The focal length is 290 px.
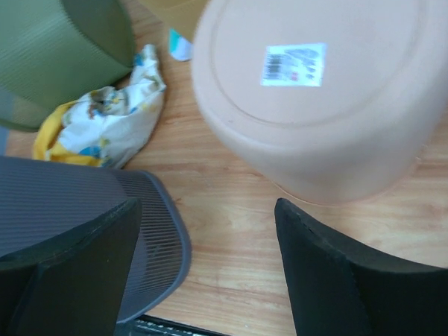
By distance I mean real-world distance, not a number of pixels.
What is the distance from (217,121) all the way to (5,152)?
32.85 inches

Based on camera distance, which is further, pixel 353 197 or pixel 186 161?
pixel 186 161

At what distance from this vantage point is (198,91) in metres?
0.241

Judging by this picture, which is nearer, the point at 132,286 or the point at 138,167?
the point at 132,286

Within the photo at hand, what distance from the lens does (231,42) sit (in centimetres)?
23.5

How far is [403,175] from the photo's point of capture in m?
0.371

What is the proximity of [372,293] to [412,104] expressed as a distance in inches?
6.30

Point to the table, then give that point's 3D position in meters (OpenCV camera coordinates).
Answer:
(230, 234), at (0.010, 0.108, 0.472)

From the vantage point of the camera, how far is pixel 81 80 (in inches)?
22.31

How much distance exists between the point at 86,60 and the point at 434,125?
1.775 ft

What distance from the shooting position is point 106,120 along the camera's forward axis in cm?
50.7

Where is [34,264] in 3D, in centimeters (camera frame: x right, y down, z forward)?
(-4.3, 2.2, 6.4)

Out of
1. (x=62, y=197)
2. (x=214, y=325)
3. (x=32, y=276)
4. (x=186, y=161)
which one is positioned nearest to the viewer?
(x=32, y=276)

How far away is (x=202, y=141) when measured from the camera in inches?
20.62

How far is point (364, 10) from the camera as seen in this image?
19.3cm

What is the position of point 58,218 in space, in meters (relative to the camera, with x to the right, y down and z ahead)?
(-0.188, 0.057, 0.324)

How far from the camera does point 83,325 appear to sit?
87mm

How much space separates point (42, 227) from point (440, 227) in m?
0.462
